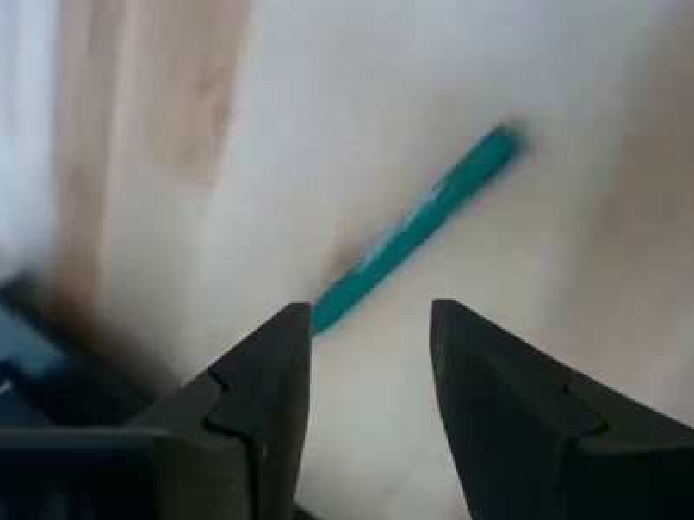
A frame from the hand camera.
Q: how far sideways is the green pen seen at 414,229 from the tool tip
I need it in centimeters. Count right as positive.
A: 1.2
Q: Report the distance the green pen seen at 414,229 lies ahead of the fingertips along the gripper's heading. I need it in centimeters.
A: 3.3
